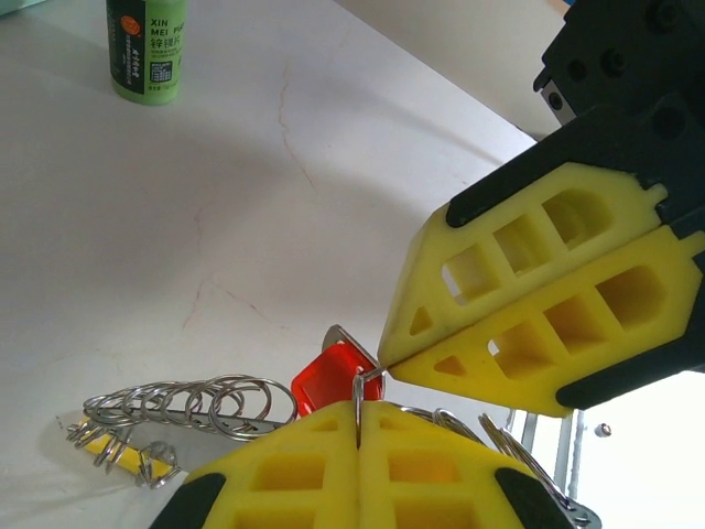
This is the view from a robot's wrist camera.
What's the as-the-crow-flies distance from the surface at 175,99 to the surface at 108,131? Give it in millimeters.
67mm
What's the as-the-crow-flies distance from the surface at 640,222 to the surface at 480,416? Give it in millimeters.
246mm
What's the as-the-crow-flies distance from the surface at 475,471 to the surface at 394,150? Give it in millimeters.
399mm
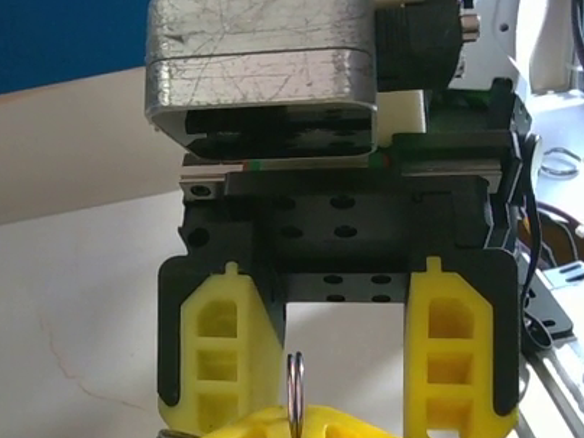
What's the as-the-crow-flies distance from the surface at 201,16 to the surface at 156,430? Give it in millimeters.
337mm
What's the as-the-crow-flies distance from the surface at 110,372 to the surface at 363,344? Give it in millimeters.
192mm
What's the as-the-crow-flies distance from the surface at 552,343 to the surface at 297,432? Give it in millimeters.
352mm
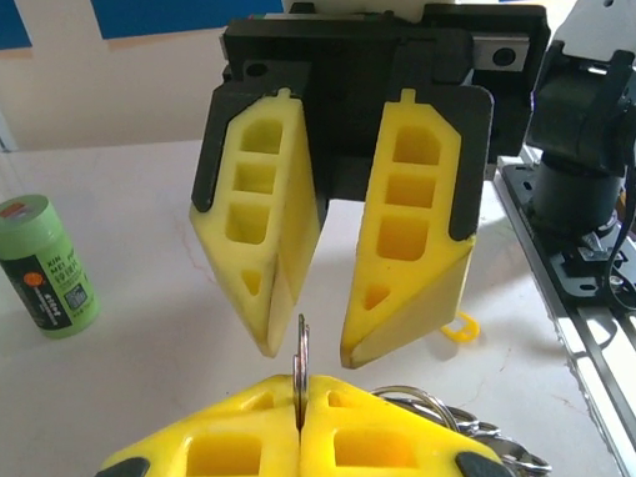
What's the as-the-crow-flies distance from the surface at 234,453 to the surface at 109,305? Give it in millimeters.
377mm
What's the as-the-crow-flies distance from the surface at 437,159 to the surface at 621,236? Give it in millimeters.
321mm
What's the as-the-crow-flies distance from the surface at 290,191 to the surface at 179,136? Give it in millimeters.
685mm
